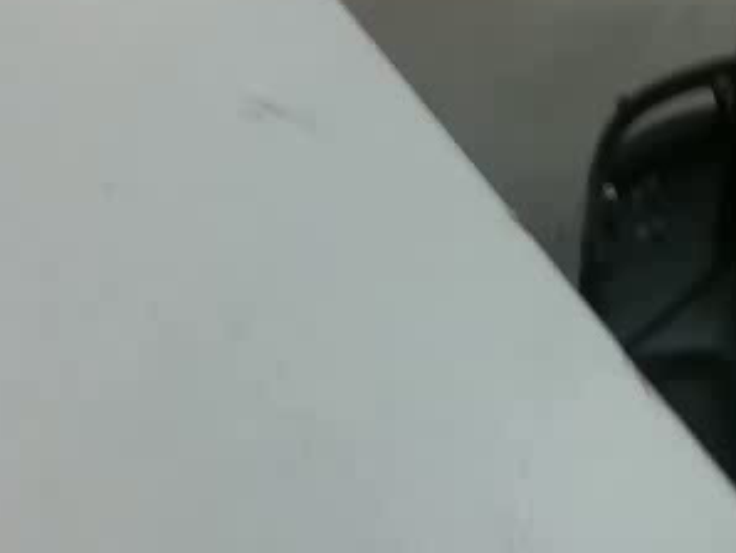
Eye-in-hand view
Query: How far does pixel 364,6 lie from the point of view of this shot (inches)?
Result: around 46.0 inches
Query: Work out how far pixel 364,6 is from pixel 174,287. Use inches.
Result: around 32.7 inches
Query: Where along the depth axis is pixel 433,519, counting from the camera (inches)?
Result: around 12.5 inches
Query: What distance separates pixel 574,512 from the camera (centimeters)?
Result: around 31.1 centimeters
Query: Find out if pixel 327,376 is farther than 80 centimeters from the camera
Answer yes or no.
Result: no
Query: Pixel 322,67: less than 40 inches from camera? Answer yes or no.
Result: yes
